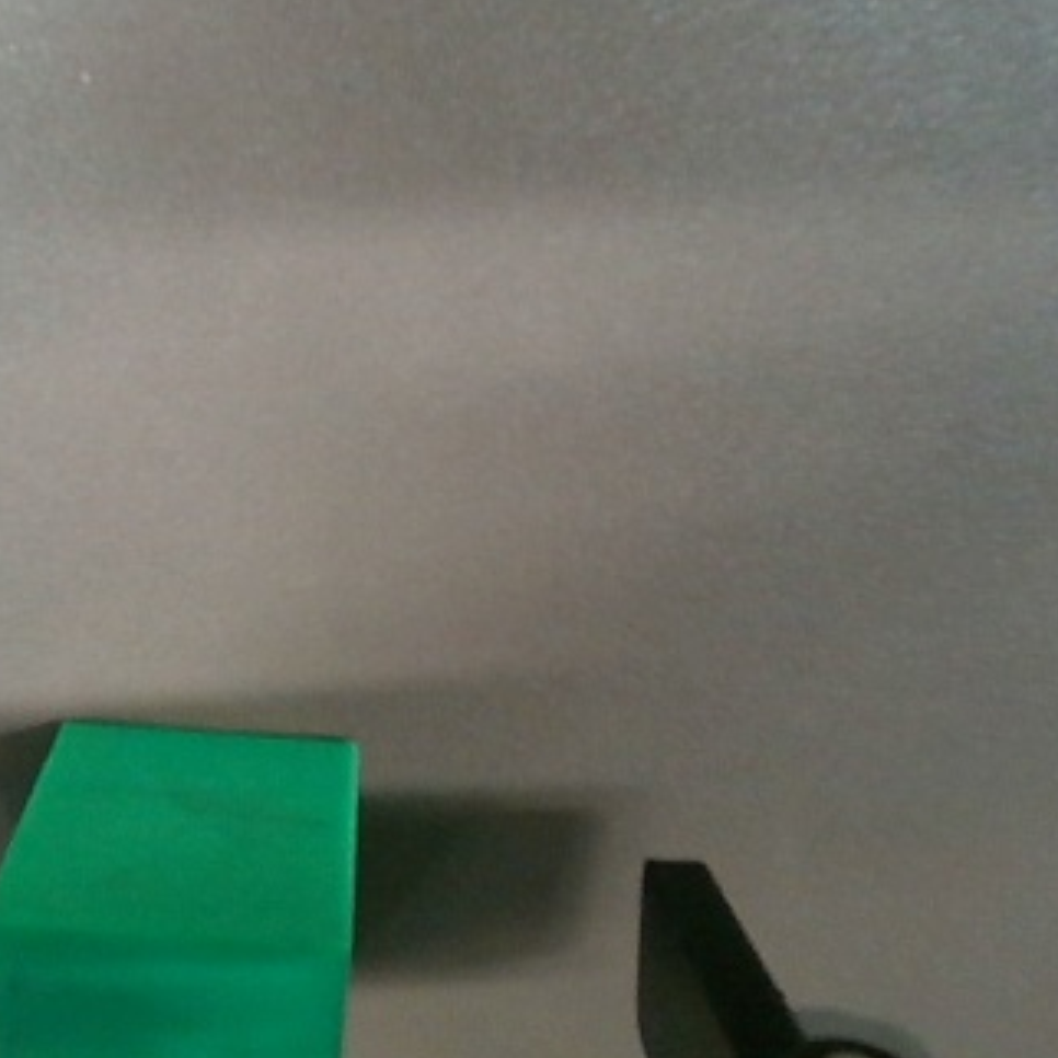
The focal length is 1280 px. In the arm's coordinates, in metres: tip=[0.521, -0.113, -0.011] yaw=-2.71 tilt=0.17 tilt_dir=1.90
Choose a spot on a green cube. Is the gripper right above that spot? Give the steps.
Green cube: pixel (175, 957)
Spot straight below the gripper: (268, 938)
Gap right in the picture ~ -0.004 m
Gap up in the picture ~ 0.028 m
Picture right, in the arm's axes = (cos(yaw), sin(yaw)) = (cos(-2.71), sin(-2.71)) = (-0.908, -0.418)
Picture up, in the arm's axes = (-sin(yaw), cos(yaw)) = (0.418, -0.908)
Move = gap right * picture right + gap up * picture up = -0.004 * (-0.908, -0.418) + 0.028 * (0.418, -0.908) = (0.015, -0.024) m
Target = tip + move = (0.521, -0.113) + (0.015, -0.024) = (0.536, -0.137) m
Distance to move = sqrt(0.015**2 + (-0.024)**2) = 0.028 m
Lined up (within 0.02 m)? 0.028 >= 0.02, so no
